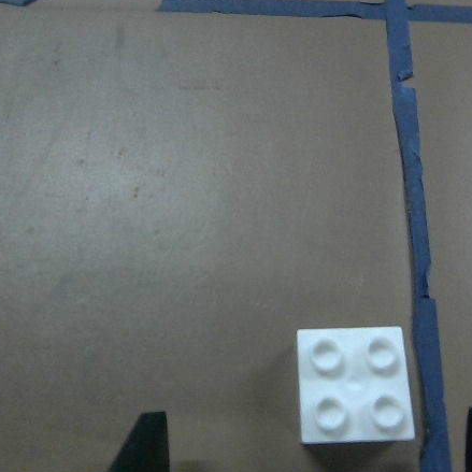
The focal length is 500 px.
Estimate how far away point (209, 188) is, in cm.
19.1
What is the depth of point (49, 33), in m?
0.216
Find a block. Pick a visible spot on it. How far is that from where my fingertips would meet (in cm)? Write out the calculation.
Where the fingertips would meet: pixel (314, 423), depth: about 16.0 cm
Block: pixel (355, 399), depth: about 14.2 cm
Forward = object depth - fingertip depth = 14.2 - 16.0 = -1.8 cm
Right of the fingertips: about 1.0 cm
Down from the fingertips: about -1.3 cm
Total distance = sqrt(forward^2 + right^2 + down^2) = sqrt((-1.8)^2 + 1.0^2 + (-1.3)^2) = 2.4 cm
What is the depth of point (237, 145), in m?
0.198
